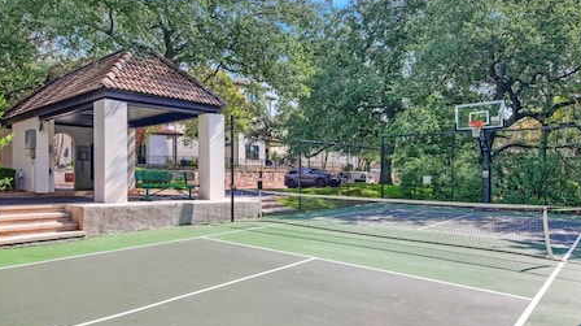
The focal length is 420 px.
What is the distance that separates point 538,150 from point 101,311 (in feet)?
60.6

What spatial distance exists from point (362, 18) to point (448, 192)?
12.4 metres

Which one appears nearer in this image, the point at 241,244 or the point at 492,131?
the point at 241,244

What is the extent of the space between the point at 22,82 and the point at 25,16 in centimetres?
309

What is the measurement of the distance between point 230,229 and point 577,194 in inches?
562

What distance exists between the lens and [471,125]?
684 inches

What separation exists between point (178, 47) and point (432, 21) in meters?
12.0

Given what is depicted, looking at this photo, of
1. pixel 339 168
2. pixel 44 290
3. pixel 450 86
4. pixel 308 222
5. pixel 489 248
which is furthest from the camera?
pixel 339 168

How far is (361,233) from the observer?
456 inches

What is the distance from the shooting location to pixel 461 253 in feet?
29.1

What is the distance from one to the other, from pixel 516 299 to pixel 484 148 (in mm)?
13114

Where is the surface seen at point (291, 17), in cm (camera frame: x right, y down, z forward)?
(2, -599, 1753)

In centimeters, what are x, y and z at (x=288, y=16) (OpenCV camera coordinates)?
(-9, -602, 1748)

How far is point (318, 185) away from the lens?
30734mm

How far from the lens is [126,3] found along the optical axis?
15.6 meters

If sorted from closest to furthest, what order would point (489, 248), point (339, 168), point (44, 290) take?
point (44, 290) < point (489, 248) < point (339, 168)

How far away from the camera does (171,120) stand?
16207 millimetres

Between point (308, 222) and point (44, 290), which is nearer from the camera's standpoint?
point (44, 290)

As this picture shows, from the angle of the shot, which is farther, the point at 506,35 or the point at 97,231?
the point at 506,35

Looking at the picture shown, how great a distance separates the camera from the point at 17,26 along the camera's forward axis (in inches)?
656

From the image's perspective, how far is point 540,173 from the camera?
17772mm

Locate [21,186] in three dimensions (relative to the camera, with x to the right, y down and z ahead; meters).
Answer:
(-10.76, 0.94, 16.63)

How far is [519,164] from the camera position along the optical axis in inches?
727
